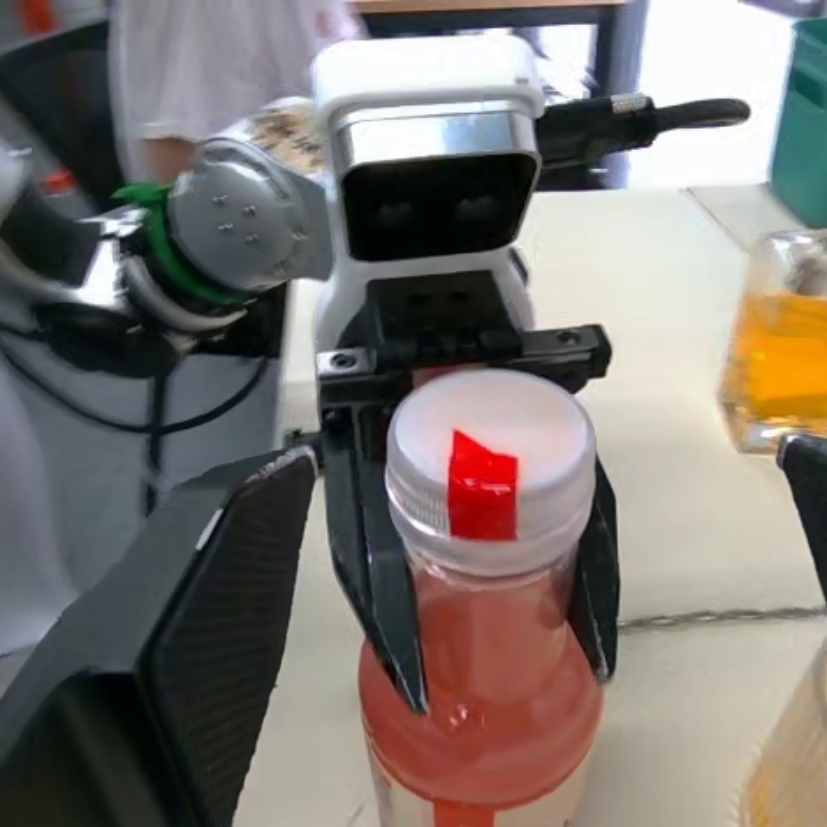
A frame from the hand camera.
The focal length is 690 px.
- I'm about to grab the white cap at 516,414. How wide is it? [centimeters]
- Measured across, the white cap at 516,414 comes to 3.3 cm.
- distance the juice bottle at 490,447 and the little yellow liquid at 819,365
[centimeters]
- The juice bottle at 490,447 and the little yellow liquid at 819,365 sit about 31.8 cm from each other.
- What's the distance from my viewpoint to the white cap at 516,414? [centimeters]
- The range from the camera to the white cap at 516,414 is 11.3 cm.
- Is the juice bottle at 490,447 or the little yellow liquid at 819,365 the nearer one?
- When the juice bottle at 490,447 and the little yellow liquid at 819,365 are compared by distance to the camera, the closer is the juice bottle.
